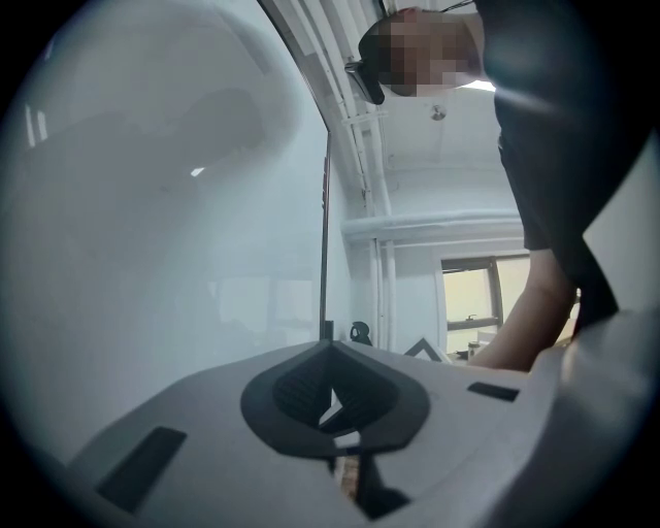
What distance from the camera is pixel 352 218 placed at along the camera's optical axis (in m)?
2.121

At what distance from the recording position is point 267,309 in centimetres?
16.2

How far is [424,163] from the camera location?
1.985m

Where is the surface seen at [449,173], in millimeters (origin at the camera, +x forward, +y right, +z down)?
(1818, 1786, -1377)

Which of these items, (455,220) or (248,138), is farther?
(455,220)

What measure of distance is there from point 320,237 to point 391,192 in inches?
84.77

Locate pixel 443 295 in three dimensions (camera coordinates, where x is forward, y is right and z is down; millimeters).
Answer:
(1642, 1382, 378)

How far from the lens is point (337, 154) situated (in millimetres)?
1814

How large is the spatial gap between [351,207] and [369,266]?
0.898 m

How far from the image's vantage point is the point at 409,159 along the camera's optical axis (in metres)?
2.058

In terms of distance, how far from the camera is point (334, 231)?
152.6cm

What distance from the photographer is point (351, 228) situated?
171.4 cm

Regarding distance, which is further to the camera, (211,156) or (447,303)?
(447,303)

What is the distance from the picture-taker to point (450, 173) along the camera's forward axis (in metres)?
1.813

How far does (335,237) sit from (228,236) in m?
1.462

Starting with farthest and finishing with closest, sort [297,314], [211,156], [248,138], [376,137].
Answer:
[376,137], [297,314], [248,138], [211,156]

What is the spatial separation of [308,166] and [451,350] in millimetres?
2458
